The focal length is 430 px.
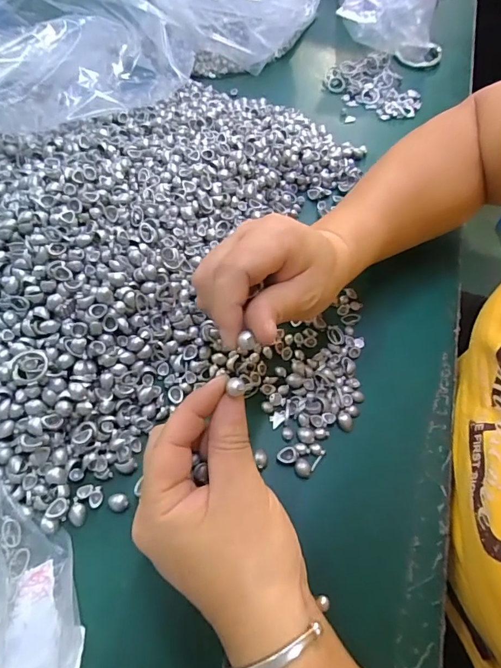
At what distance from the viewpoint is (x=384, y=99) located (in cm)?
48.2

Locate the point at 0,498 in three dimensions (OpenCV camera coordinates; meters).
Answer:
(-0.149, 0.097, 0.263)

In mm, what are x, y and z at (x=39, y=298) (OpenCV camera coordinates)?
(-146, -26, 294)

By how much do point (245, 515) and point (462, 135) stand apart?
297mm

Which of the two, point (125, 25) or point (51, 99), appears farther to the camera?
point (125, 25)

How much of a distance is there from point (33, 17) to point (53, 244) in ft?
1.123

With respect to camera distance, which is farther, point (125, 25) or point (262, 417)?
point (125, 25)

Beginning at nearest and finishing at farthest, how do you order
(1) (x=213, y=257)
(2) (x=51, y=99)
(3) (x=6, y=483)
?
1. (1) (x=213, y=257)
2. (3) (x=6, y=483)
3. (2) (x=51, y=99)

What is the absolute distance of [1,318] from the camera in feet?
0.950

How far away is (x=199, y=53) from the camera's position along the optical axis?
485mm

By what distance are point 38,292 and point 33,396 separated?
7.1cm

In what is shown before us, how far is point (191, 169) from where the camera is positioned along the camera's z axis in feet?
1.175

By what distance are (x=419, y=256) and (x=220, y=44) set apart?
13.23 inches

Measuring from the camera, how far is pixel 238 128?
404 millimetres

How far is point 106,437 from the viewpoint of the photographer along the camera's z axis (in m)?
0.285

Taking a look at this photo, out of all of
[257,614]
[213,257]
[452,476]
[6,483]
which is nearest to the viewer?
[257,614]

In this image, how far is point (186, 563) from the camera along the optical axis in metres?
0.191

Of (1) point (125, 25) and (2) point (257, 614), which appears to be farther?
(1) point (125, 25)

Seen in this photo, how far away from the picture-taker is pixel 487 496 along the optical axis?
23.7cm

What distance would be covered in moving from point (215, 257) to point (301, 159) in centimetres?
22.8

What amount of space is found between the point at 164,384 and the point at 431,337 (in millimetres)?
213

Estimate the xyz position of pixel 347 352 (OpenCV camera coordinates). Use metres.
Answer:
(0.073, 0.013, 0.326)

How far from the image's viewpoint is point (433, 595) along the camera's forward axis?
260 millimetres
